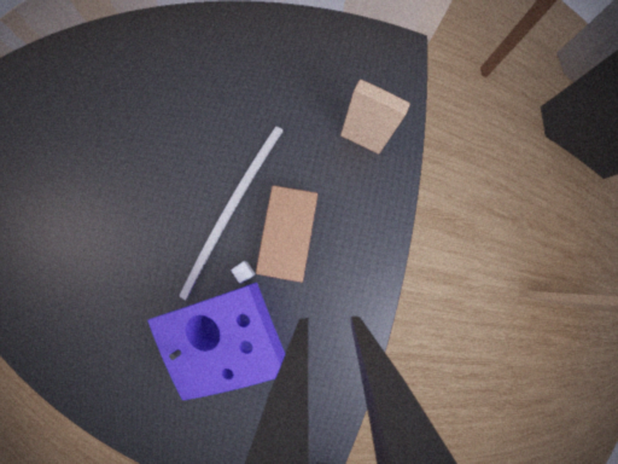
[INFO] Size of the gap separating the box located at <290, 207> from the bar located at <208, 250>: 0.038 m
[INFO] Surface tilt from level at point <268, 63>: 0°
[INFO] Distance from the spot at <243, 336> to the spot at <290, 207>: 0.179 m
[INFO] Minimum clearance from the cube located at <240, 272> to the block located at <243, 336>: 0.007 m
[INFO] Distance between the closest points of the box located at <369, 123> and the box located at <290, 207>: 0.108 m
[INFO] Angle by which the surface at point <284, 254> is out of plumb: 90°
